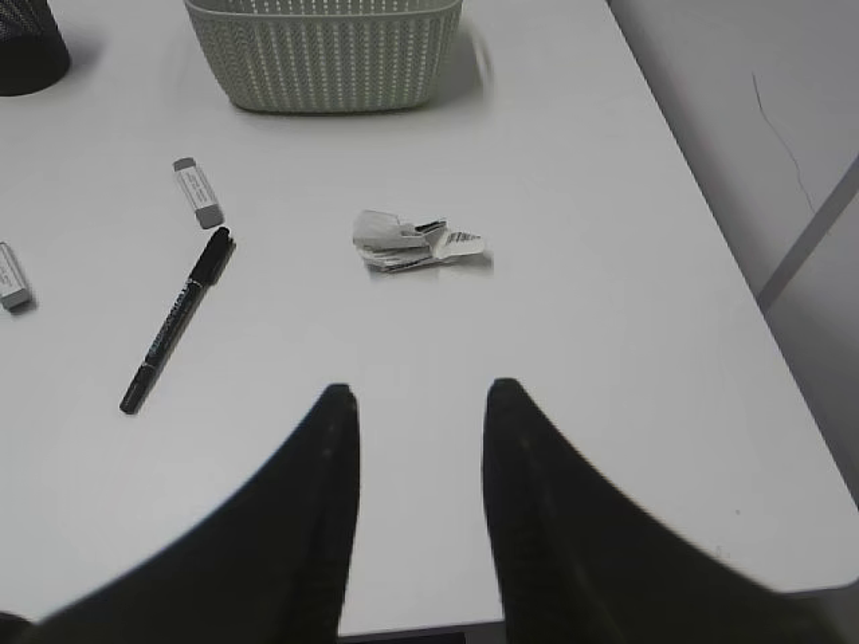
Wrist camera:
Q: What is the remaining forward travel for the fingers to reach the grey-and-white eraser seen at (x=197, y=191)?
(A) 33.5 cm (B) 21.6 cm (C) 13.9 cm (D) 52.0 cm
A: A
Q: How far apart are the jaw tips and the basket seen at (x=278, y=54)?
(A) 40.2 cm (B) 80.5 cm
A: A
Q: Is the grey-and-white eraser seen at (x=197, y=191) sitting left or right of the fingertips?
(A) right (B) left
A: B
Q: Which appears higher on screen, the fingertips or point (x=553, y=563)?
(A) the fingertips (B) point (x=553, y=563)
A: A
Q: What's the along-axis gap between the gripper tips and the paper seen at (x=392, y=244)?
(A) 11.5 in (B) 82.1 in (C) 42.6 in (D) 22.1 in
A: A
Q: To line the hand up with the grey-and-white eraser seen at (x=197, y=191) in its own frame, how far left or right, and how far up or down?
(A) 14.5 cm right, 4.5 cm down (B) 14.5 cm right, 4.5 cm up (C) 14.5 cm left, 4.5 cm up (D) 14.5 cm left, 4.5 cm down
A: D
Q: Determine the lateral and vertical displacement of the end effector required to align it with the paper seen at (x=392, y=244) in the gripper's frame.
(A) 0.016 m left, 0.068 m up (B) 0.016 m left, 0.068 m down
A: B
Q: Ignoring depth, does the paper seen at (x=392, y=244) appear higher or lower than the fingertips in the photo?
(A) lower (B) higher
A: B
